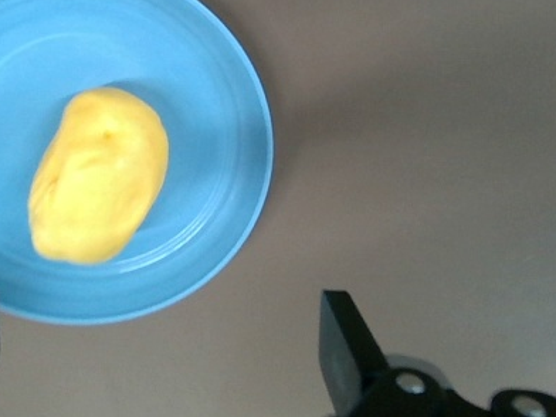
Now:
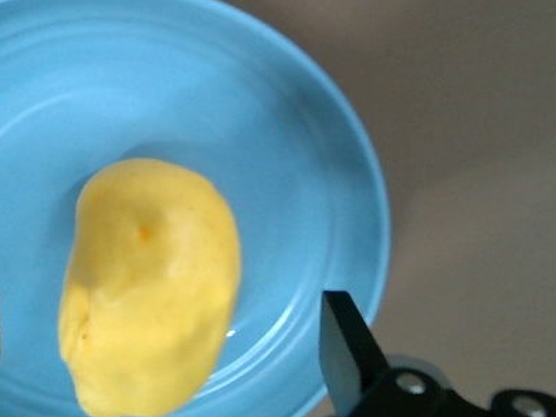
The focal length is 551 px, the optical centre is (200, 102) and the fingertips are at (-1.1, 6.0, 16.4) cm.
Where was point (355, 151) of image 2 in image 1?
[262, 134]
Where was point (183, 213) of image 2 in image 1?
[136, 129]
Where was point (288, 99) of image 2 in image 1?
[227, 81]
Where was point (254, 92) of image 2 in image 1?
[205, 68]
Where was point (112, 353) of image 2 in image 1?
[66, 207]
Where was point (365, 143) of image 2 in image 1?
[267, 126]
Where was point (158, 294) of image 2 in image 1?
[106, 175]
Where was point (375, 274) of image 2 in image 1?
[252, 214]
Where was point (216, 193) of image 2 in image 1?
[161, 124]
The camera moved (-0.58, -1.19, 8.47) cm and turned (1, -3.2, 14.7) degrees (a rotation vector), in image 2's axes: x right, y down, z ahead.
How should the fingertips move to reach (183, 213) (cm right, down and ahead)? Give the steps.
Match in image 1: (136, 129)
Lens distortion: small
Corrected for the turn = (136, 129) rotated by (-1, 3.2, -14.7) degrees = (177, 150)
Disparity in y = 150 − 213 = -63 px
Pixels from centre = 150 − 102 = 48 px
Depth = (focal length × move down − pixels from centre × move ahead) / disparity = (551 × (-1.19) − 48 × 8.47) / (-63) = (-655.69 − 406.56) / (-63) = -1062.25 / (-63) = 16.9 cm
Right of the camera = (x − centre x) × depth / focal length = (183 − 200) × 16.9 / 551 = -0.5 cm
Down from the camera = (y − centre y) × depth / focal length = (213 − 102) × 16.9 / 551 = 3.4 cm
Offset = (right, down, depth) − fingertips = (-0.5, 3.4, 16.9) − (-1.1, 6.0, 16.4) = (0.6, -2.6, 0.5) cm
Is that point where the fingertips would close? no
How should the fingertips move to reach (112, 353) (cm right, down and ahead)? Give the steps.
Match in image 1: (66, 207)
Lens distortion: small
Corrected for the turn = (66, 207) rotated by (-1, 3.2, -14.7) degrees = (129, 242)
Disparity in y = 242 − 353 = -111 px
Pixels from centre = 242 − 102 = 140 px
Depth = (focal length × move down − pixels from centre × move ahead) / disparity = (551 × (-1.19) − 140 × 8.47) / (-111) = (-655.69 − 1185.8) / (-111) = -1841.49 / (-111) = 16.6 cm
Right of the camera = (x − centre x) × depth / focal length = (112 − 200) × 16.6 / 551 = -2.7 cm
Down from the camera = (y − centre y) × depth / focal length = (353 − 102) × 16.6 / 551 = 7.6 cm
Offset = (right, down, depth) − fingertips = (-2.7, 7.6, 16.6) − (-1.1, 6.0, 16.4) = (-1.6, 1.6, 0.2) cm
Is that point where the fingertips would close? maybe
